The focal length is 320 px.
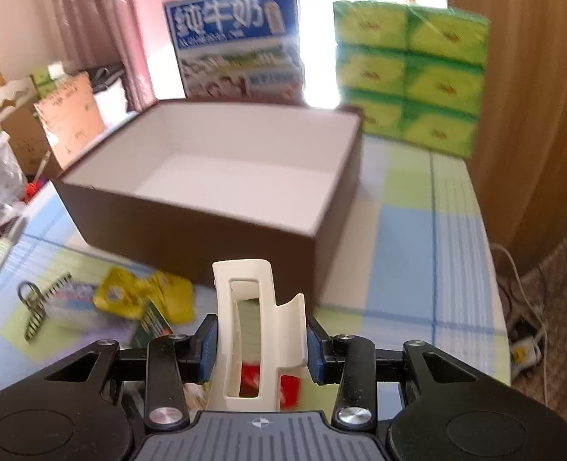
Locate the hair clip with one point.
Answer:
(256, 330)

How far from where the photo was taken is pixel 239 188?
1.566ft

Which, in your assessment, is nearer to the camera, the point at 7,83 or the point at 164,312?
the point at 164,312

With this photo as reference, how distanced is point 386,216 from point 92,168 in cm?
41.4

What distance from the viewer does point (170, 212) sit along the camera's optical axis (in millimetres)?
281

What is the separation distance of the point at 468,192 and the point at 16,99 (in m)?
1.828

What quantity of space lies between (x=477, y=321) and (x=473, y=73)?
0.373 meters

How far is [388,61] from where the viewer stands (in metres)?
0.467

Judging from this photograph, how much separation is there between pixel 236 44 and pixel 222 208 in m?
0.288

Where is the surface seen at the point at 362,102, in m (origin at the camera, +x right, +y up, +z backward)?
(0.145, 0.230, -0.538)

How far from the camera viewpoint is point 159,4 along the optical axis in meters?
1.247

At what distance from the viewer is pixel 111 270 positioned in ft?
1.142

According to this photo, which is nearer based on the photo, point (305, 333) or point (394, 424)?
point (394, 424)

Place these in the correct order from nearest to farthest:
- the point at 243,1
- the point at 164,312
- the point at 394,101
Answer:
the point at 164,312
the point at 243,1
the point at 394,101

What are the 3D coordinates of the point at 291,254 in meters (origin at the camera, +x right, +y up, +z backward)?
(0.007, -0.019, -0.256)

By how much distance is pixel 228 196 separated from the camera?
466 mm

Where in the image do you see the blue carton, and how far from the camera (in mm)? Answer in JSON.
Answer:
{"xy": [237, 42], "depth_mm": 476}

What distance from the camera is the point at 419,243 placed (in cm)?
37.8

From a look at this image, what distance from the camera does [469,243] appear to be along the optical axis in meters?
0.371
